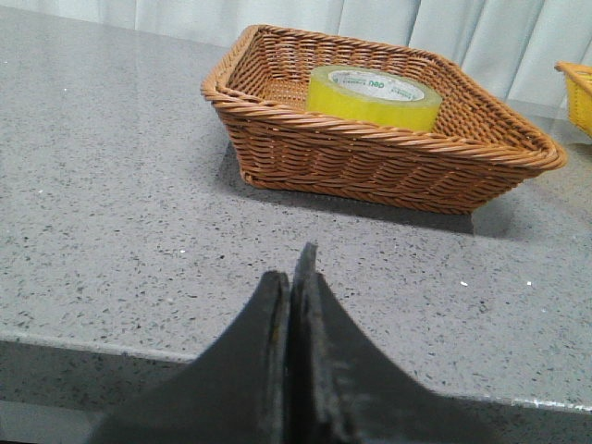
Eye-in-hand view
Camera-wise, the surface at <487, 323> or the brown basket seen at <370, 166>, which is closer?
the surface at <487, 323>
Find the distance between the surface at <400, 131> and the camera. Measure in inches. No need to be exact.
around 11 inches
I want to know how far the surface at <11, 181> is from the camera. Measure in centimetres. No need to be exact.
around 27 centimetres
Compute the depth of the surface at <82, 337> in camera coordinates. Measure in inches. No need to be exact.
around 7 inches
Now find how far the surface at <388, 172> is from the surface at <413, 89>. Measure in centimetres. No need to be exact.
around 13 centimetres
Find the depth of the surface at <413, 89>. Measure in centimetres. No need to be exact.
around 40 centimetres
